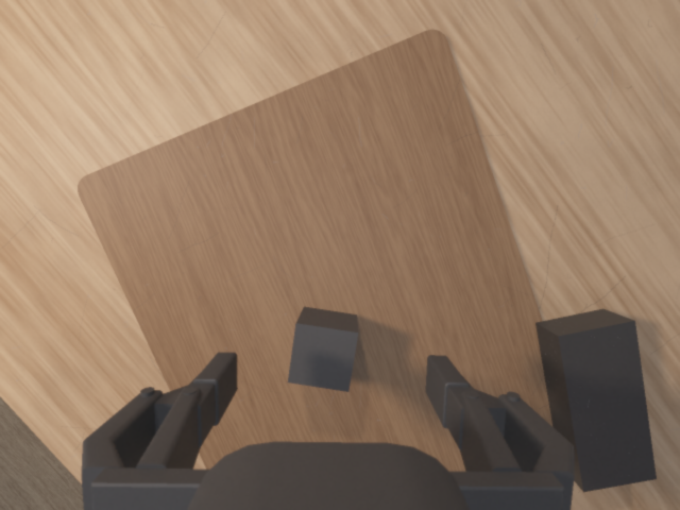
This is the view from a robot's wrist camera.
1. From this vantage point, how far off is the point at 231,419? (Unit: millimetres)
253 mm
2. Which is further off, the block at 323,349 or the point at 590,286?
the point at 590,286
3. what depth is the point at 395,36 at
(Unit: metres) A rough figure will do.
0.22 m
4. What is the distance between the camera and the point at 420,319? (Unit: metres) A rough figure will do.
0.24 m
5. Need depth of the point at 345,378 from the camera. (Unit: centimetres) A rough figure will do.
21 cm
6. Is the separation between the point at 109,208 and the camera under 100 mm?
no
